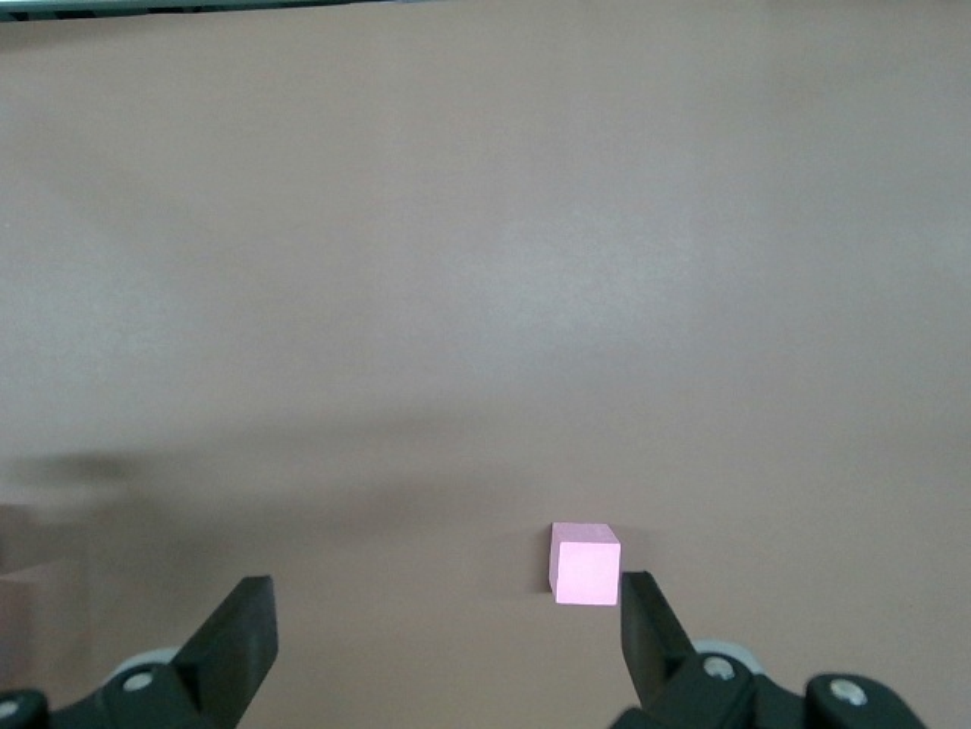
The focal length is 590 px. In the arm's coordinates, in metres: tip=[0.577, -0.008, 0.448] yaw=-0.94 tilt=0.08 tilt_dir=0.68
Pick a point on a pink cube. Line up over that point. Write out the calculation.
Pink cube: pixel (584, 564)
Spot straight below the gripper: (477, 408)
Error right in the image: about 0.102 m
Error up in the image: about -0.148 m
Image right, in the arm's axes = (cos(yaw), sin(yaw)) = (cos(-0.94), sin(-0.94)) = (0.590, -0.808)
Image up, in the arm's axes = (-sin(yaw), cos(yaw)) = (0.808, 0.590)
Move = error right * image right + error up * image up = 0.102 * (0.590, -0.808) + (-0.148) * (0.808, 0.590) = (-0.059, -0.170) m
Target = tip + move = (0.577, -0.008) + (-0.059, -0.170) = (0.518, -0.178) m
Distance to move = sqrt((-0.059)^2 + (-0.170)^2) = 0.180 m
Lined up already (within 0.02 m)? 0.180 >= 0.02, so no
